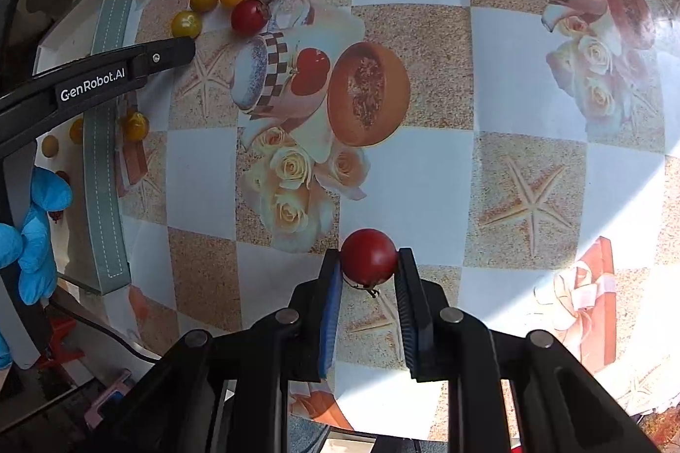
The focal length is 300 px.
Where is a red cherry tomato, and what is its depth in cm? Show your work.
Location: (368, 255)
Edges: (355, 283), (381, 232)
Size in the image = sqrt((381 - 355)^2 + (283 - 232)^2) = 57 px
True size: about 2.2 cm
Depth = focal length * true size / size in the image = 300 * 2.2 / 57 = 11.6 cm
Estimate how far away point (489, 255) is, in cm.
13.7
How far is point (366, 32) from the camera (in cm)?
14.2
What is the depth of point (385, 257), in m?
0.108
